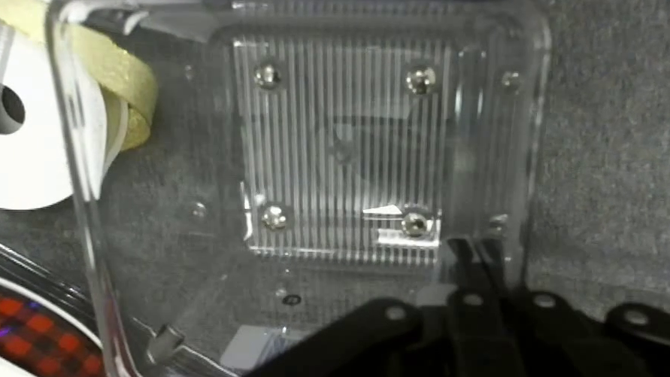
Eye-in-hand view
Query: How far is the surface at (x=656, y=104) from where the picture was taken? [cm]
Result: 22.0
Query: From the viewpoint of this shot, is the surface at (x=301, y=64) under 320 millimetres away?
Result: Yes
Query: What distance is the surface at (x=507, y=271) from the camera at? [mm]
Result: 141
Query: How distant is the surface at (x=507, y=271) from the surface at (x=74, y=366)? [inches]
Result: 6.9
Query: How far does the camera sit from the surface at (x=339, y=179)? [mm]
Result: 205
